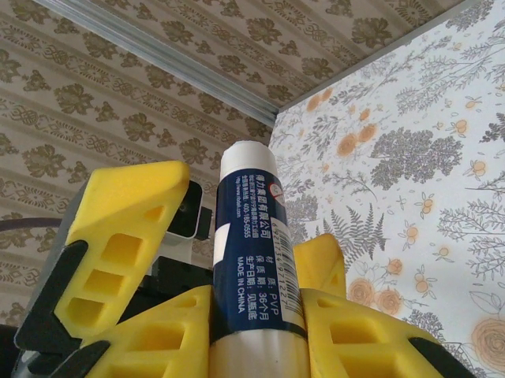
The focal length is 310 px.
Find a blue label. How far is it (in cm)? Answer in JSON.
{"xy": [256, 293], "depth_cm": 7.6}
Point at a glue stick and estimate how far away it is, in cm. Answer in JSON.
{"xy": [258, 332], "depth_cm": 6.9}
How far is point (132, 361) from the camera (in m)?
0.058
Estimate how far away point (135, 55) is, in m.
0.701
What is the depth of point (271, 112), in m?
0.836
